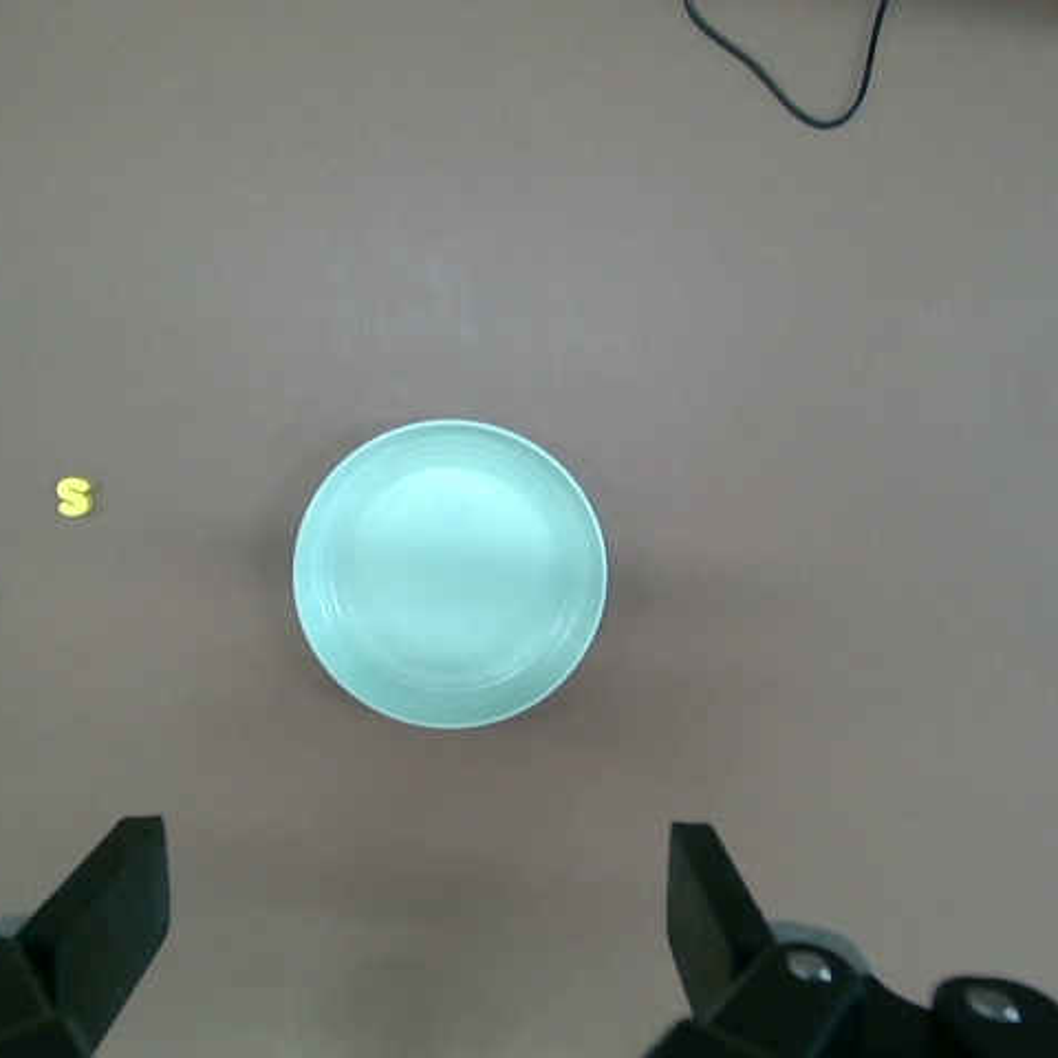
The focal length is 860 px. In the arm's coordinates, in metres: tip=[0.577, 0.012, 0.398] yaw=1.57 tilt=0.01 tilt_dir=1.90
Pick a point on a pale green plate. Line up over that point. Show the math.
Pale green plate: at (452, 571)
Spot straight below the gripper: (454, 555)
Offset right in the picture ≈ -0.001 m
Offset up in the picture ≈ -0.011 m
Picture right, in the arm's axes = (cos(yaw), sin(yaw)) = (cos(1.57), sin(1.57)) = (0.001, 1.000)
Picture up, in the arm's axes = (-sin(yaw), cos(yaw)) = (-1.000, 0.001)
Move = offset right × picture right + offset up × picture up = -0.001 × (0.001, 1.000) + (-0.011) × (-1.000, 0.001) = (0.011, -0.001) m
Target = tip + move = (0.577, 0.012) + (0.011, -0.001) = (0.588, 0.011) m
Distance to move = √(0.011² + (-0.001)²) = 0.011 m
Lined up before the move (within 0.02 m)? 0.011 < 0.02, so yes
